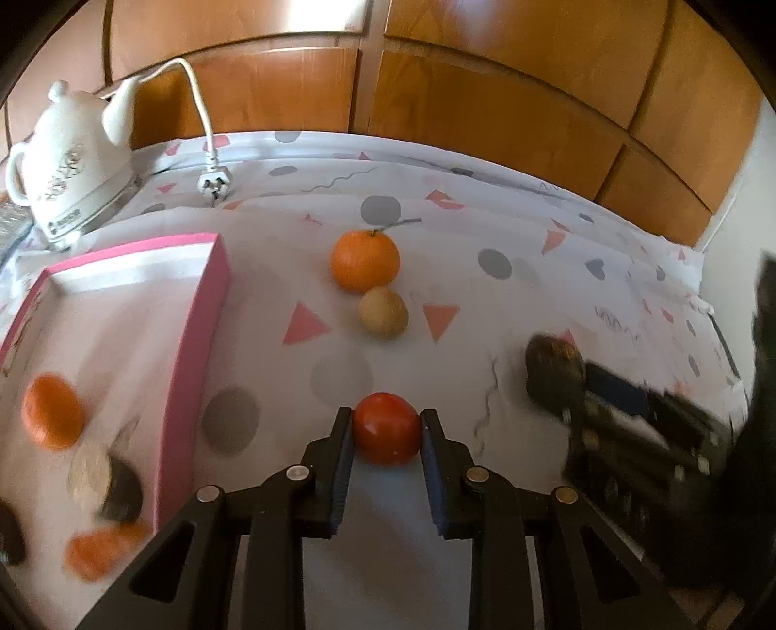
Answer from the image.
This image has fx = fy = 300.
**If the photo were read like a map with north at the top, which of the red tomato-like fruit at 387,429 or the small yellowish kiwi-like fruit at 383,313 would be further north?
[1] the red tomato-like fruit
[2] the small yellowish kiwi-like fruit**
[2] the small yellowish kiwi-like fruit

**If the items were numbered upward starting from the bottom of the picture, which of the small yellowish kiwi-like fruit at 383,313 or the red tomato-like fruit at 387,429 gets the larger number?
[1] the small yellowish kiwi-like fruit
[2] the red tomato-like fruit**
[1] the small yellowish kiwi-like fruit

